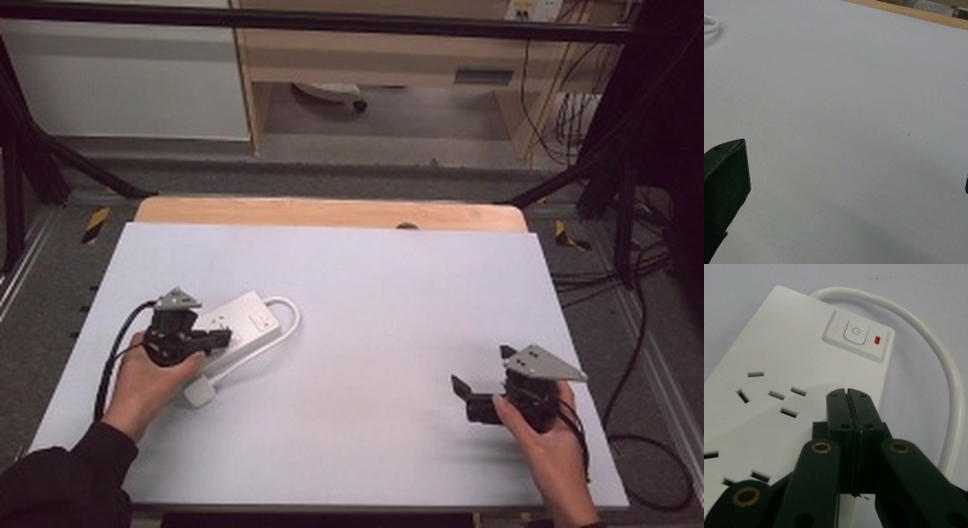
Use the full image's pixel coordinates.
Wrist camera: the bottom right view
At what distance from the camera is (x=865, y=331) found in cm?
14.7

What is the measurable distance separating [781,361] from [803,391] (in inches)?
0.82

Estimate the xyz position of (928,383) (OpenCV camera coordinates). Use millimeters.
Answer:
(66, -9, 175)

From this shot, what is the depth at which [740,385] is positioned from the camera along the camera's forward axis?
0.113m

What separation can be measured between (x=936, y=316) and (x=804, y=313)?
0.129 metres

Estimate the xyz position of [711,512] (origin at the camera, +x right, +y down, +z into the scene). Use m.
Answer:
(-0.028, 0.026, 0.051)

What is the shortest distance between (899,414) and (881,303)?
8.9cm

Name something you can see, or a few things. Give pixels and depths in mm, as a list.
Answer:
- white power strip (753,424): 106 mm

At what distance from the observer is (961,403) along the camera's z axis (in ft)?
0.385

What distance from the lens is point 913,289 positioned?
0.225 m

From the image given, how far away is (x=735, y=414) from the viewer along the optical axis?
106mm

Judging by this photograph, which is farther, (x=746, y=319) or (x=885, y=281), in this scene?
(x=885, y=281)

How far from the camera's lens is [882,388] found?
0.437 feet

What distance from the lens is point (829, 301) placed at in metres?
0.191

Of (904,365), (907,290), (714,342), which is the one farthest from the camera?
(907,290)

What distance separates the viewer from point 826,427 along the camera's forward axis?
0.290ft

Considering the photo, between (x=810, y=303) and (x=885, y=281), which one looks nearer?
(x=810, y=303)

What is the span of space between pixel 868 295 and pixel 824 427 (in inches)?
5.39
